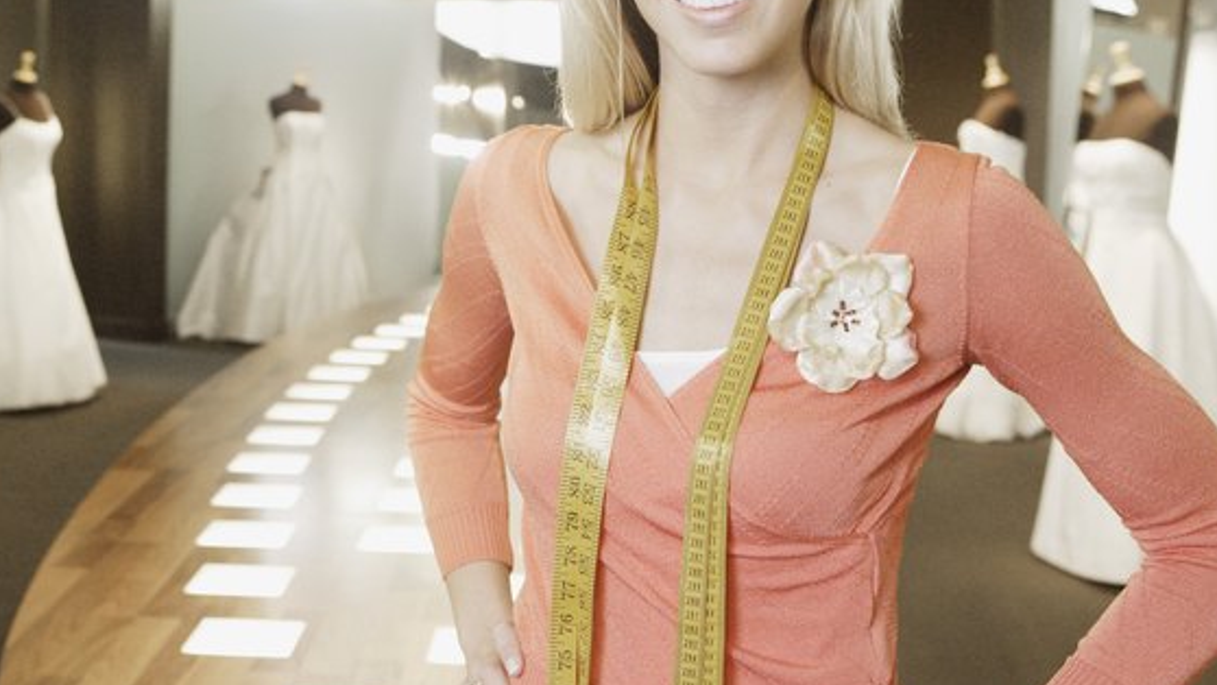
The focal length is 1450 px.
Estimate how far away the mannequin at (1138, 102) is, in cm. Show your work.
Edge pixels: (1126, 42), (1104, 140)
Actual size ≈ 21.2 cm
Size in the image = √((1126 - 1104)² + (140 - 42)²) = 100 px
Distance = focal length · actual size / size in the image = 1450 · 21.2 / 100 = 307.4 cm
